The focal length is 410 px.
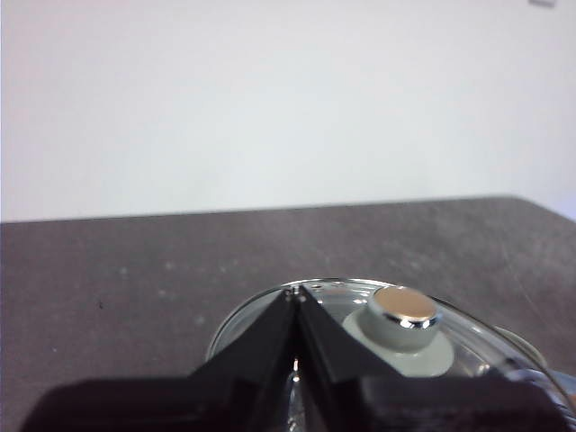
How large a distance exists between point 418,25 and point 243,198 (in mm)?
504

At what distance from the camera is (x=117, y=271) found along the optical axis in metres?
0.606

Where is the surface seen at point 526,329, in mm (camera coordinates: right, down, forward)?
(329, 161, 584)

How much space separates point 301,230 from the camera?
0.807 meters

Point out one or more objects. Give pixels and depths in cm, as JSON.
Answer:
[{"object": "lid", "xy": [360, 315], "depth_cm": 26.1}, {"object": "knob", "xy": [404, 309], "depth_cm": 24.7}]

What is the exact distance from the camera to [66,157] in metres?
0.708

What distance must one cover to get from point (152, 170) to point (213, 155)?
0.387 ft

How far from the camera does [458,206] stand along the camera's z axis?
3.387ft

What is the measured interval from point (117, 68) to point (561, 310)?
2.651 ft

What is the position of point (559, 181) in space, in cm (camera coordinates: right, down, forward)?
(77.4, -10.3, 120.1)

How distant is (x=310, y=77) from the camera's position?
2.645ft

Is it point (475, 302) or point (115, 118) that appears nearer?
point (475, 302)

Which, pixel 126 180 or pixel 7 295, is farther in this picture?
pixel 126 180

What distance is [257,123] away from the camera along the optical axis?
80.8cm

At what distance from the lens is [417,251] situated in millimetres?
775

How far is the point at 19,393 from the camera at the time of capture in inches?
15.51

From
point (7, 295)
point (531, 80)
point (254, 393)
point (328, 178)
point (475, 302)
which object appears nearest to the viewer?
point (254, 393)

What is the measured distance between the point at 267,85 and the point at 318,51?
0.118 metres
